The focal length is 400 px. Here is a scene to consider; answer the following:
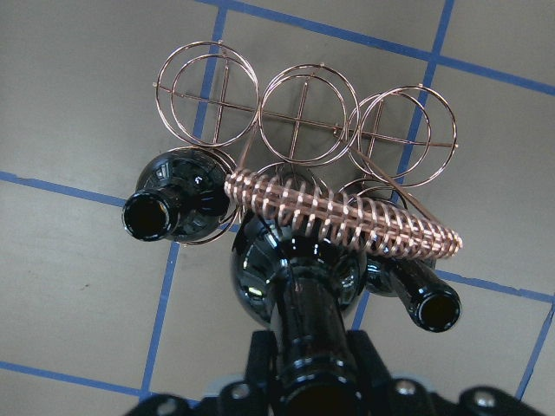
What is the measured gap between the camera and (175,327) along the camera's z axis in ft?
1.63

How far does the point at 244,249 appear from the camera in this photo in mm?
201

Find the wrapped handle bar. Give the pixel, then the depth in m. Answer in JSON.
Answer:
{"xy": [346, 217], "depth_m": 0.142}

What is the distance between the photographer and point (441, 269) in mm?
492

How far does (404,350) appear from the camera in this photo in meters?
0.51

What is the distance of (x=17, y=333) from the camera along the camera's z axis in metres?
0.49

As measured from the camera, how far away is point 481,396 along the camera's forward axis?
0.10 meters

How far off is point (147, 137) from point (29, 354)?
0.31 m

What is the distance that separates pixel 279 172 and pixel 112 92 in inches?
8.87

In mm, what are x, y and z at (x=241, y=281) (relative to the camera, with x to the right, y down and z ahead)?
(-20, 37, 196)

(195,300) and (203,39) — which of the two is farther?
(195,300)

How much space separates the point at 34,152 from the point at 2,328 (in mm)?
223

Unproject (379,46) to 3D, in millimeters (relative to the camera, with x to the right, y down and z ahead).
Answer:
(107, -176, 442)

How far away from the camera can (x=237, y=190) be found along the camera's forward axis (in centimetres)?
14.8

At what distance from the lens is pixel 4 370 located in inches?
19.70

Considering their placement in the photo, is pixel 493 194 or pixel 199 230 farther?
pixel 493 194

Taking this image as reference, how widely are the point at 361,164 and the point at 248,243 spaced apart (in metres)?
0.29

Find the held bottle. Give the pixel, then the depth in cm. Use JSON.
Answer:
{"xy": [295, 277], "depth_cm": 17.0}

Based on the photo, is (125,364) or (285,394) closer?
(285,394)
